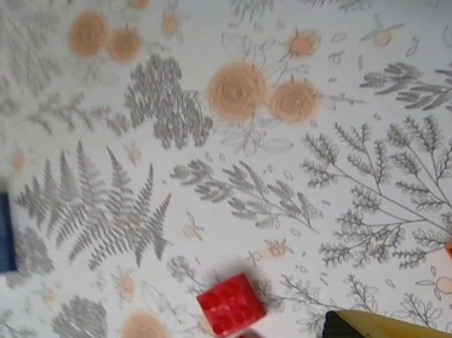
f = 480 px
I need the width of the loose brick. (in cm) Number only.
3.4
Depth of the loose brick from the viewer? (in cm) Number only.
30.0
